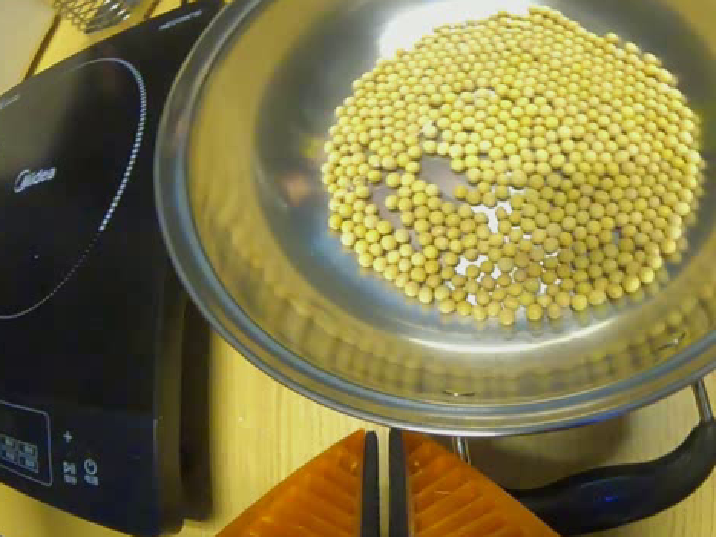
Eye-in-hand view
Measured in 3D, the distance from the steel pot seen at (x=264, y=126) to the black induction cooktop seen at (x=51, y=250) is 0.16 m.
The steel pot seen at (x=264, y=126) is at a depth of 0.22 m.
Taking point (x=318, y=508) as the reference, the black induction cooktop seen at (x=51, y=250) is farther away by 0.15 m.
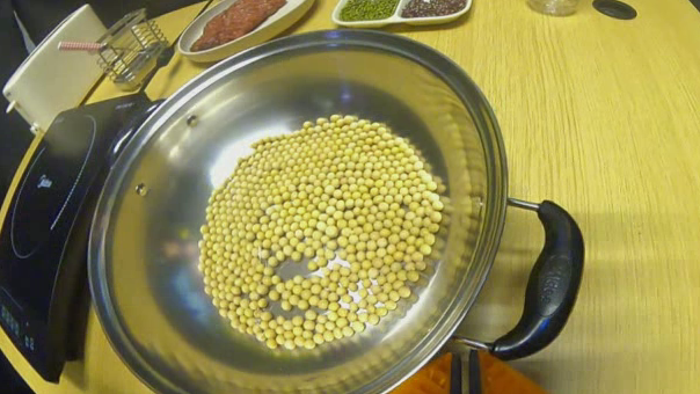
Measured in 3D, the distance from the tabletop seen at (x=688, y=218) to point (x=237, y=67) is 0.36 m.
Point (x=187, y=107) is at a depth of 0.28 m.
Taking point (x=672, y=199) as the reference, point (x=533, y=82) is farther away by 0.09 m.
